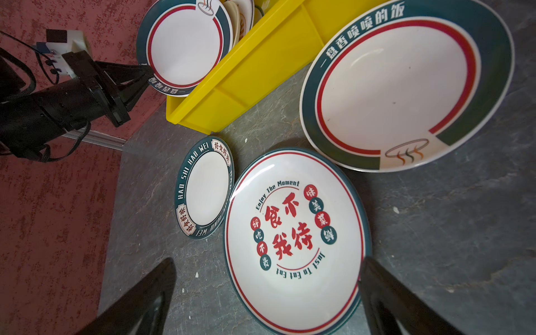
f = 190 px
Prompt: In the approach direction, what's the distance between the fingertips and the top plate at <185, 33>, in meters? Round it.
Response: Approx. 0.30m

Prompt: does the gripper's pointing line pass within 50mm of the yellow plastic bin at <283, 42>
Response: No

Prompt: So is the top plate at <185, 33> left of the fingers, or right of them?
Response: Left

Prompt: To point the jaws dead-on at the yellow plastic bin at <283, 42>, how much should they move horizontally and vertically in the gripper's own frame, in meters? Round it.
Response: Right 0.02m, then up 0.11m

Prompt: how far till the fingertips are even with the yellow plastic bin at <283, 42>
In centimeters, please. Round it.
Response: Approx. 21cm

